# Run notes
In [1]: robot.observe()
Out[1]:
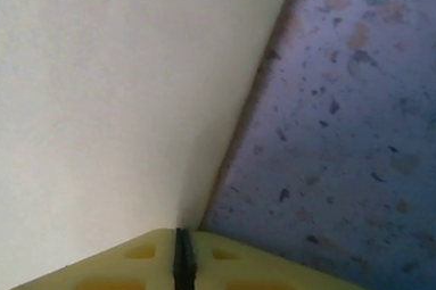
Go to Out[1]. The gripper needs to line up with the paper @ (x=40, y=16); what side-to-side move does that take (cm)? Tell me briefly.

For the paper @ (x=40, y=16): 3.0 centimetres left.

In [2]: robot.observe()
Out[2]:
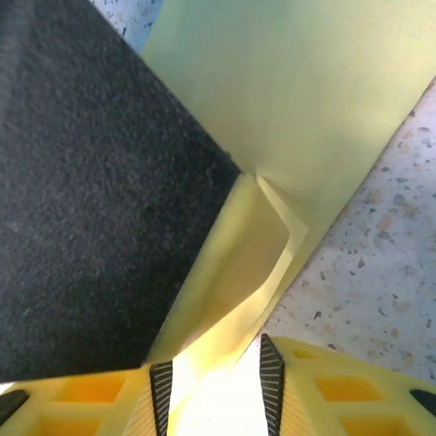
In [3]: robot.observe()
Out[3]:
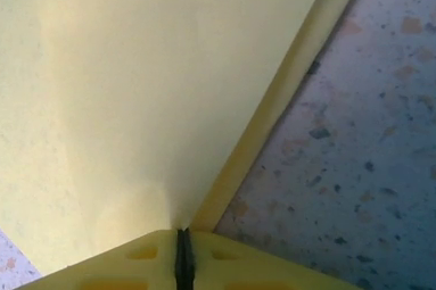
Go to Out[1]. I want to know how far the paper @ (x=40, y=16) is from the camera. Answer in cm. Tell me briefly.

Around 9.2 centimetres.

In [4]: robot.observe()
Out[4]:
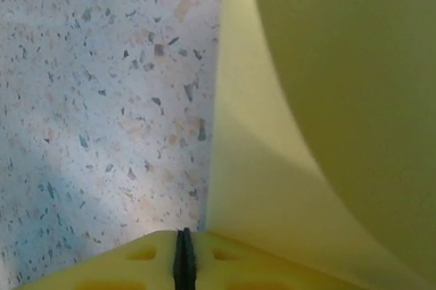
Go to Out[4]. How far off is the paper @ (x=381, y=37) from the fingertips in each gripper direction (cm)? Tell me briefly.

Shift 2.7 centimetres right, 5.1 centimetres up and 0.9 centimetres back.

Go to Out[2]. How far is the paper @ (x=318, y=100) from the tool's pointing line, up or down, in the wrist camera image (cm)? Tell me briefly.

A correction of 5.9 centimetres up.

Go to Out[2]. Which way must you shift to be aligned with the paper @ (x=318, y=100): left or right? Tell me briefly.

Going by the photo, right.

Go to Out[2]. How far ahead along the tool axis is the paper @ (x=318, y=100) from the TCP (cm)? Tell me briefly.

About 3.7 centimetres, forward only.

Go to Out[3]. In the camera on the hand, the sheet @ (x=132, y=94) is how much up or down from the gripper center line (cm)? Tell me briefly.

You need 2.7 centimetres up.

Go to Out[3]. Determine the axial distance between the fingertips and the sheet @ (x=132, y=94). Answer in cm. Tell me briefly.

It's 1.9 centimetres.

